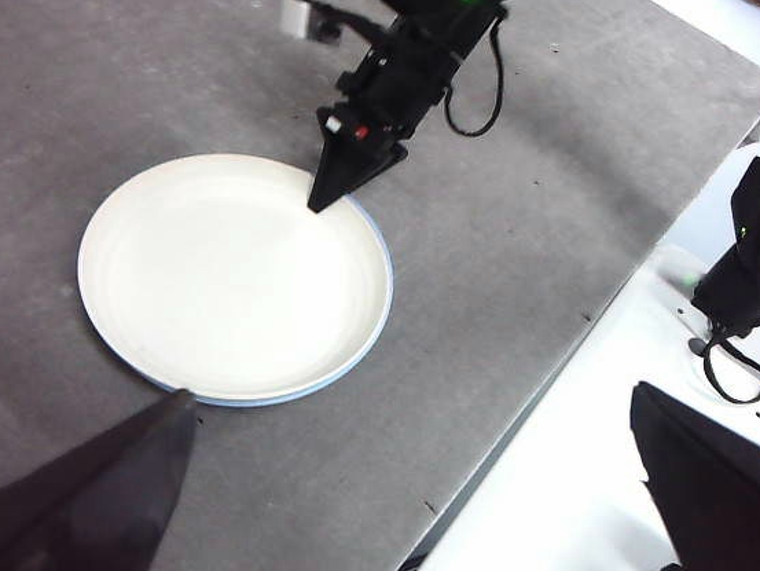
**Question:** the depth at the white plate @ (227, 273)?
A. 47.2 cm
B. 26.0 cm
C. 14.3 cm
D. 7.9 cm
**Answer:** A

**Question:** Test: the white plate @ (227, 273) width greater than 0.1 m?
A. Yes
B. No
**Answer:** A

